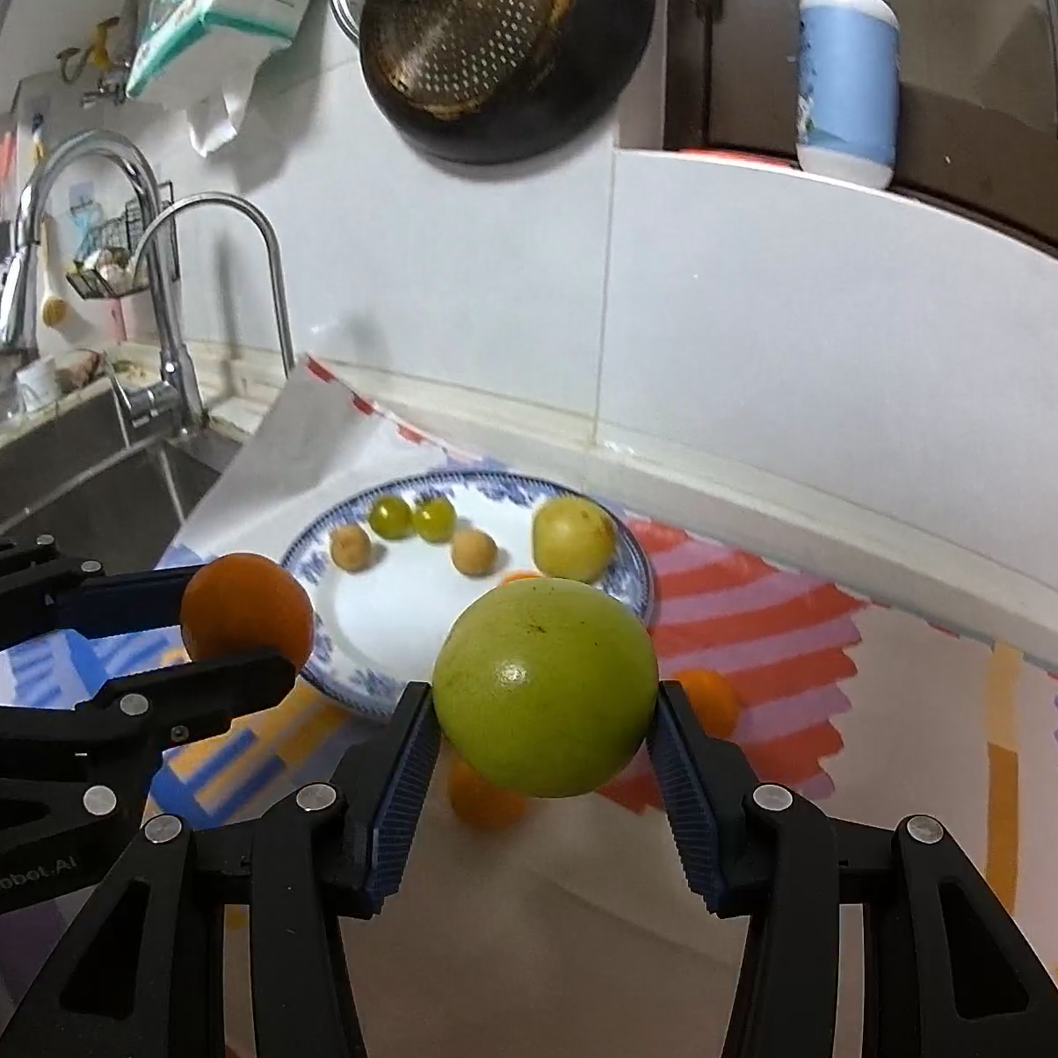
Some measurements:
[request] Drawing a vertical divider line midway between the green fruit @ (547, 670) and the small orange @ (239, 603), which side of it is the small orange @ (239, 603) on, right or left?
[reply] left
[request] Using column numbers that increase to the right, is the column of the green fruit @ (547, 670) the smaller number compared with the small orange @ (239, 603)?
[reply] no
